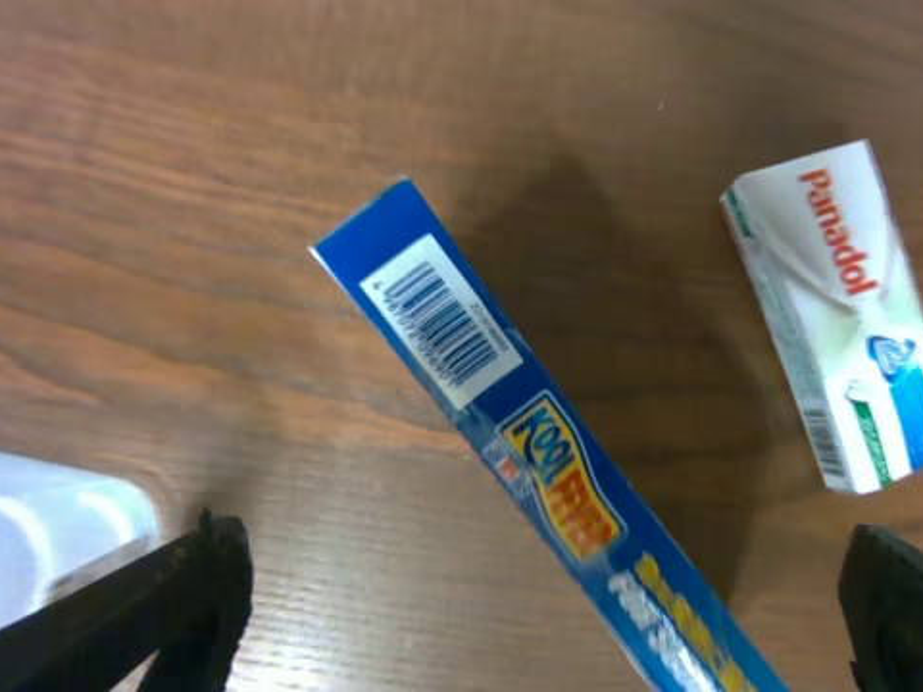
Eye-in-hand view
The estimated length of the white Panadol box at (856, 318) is 0.118 meters.
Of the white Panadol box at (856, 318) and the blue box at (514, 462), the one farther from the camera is the white Panadol box.
